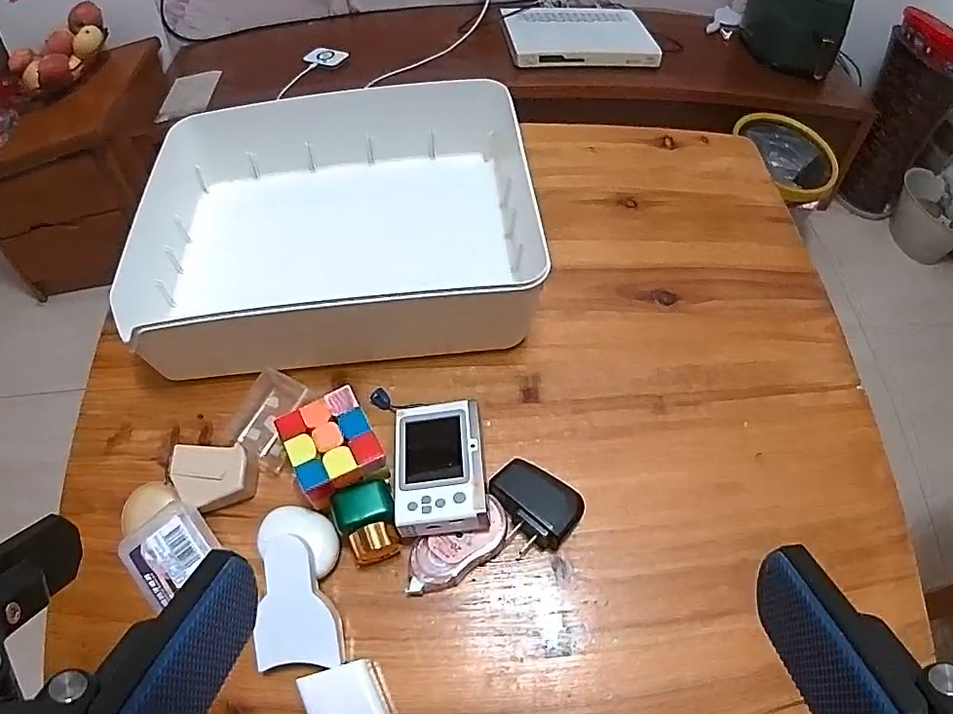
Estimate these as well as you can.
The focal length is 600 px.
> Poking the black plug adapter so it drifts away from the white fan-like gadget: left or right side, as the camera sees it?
left
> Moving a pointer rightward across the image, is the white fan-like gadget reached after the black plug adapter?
no
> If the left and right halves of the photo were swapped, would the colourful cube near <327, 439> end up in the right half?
yes
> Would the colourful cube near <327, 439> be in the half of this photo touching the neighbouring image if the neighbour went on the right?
no
